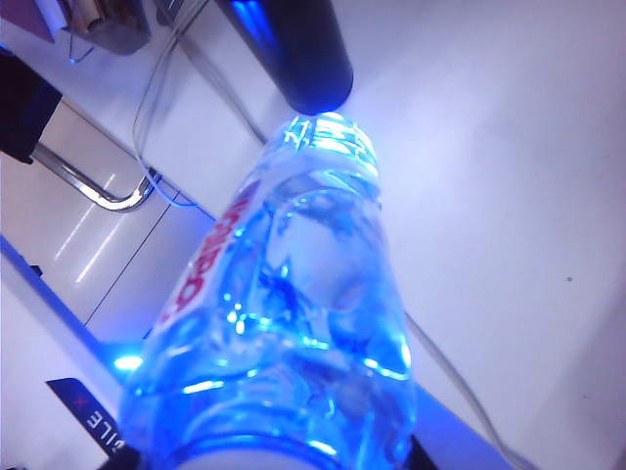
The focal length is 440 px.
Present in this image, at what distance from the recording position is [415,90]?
38.3cm

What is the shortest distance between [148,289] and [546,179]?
3.515 feet

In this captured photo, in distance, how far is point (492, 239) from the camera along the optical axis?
14.04 inches

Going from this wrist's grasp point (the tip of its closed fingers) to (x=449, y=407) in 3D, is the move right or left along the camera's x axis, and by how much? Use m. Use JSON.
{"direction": "right", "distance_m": 0.111}

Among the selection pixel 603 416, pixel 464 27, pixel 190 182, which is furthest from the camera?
pixel 190 182

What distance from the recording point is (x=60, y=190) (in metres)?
1.295

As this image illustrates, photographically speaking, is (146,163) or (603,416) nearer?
(603,416)

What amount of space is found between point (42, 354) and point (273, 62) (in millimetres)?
340

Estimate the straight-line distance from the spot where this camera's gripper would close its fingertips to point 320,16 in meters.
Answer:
0.257

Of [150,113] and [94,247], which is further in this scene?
[94,247]

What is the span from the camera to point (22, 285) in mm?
436

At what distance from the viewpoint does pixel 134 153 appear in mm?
435

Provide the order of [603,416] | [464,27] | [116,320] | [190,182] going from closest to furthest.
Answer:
[603,416], [464,27], [190,182], [116,320]

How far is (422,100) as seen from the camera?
38.1cm

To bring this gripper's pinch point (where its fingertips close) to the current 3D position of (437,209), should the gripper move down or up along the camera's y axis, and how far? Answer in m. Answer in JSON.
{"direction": "up", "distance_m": 0.057}

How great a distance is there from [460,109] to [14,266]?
1.469 ft

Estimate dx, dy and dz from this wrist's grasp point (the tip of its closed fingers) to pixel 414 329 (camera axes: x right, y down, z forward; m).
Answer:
(0.087, 0.041, 0.267)

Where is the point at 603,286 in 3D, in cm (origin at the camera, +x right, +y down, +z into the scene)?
(21.4, 4.0, 33.6)

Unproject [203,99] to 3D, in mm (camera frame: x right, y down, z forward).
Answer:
(-110, -128, 427)

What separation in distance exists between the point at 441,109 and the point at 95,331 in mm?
1162

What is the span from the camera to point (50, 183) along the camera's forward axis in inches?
51.43

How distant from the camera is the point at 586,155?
34.7 cm

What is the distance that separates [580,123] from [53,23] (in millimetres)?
422

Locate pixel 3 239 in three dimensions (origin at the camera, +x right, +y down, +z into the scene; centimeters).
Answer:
(-32.6, 0.6, 46.1)

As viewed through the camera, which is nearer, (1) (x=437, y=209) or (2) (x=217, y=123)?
(1) (x=437, y=209)

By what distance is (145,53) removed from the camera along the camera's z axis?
17.57 inches

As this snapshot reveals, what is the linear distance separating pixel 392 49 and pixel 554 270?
0.227m
